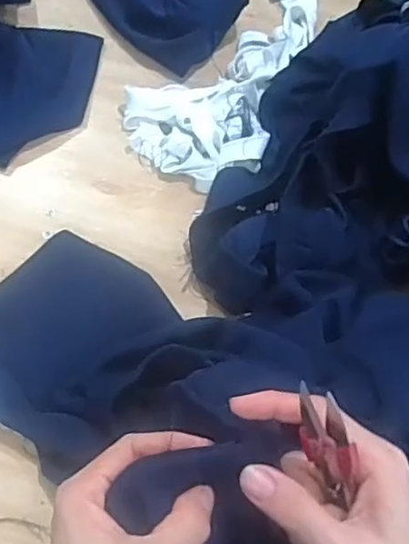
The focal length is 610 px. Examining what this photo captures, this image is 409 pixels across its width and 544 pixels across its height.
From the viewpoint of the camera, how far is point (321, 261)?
540 mm

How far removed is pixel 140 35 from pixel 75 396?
42.3cm

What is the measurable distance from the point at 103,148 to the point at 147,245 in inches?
4.97

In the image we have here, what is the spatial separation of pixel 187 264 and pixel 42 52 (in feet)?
1.007

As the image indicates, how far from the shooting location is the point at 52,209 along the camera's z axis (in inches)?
23.52

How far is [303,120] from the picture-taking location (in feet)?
1.982

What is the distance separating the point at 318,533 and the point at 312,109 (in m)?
0.421

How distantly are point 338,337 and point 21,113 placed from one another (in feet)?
1.307

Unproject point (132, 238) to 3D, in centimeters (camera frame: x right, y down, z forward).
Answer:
(-7.1, -3.3, 58.7)

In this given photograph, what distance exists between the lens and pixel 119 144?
636 mm

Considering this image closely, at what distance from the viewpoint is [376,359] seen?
19.11 inches

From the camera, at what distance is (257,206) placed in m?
0.596

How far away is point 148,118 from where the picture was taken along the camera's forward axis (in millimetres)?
627

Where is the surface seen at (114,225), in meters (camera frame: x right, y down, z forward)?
(-0.090, -0.046, 0.592)

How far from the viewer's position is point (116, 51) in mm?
691

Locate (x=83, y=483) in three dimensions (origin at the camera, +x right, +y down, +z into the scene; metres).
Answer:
(-0.063, 0.109, 0.308)

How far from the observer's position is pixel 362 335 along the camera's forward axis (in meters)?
0.505

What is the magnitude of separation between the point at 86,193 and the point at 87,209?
1.9cm
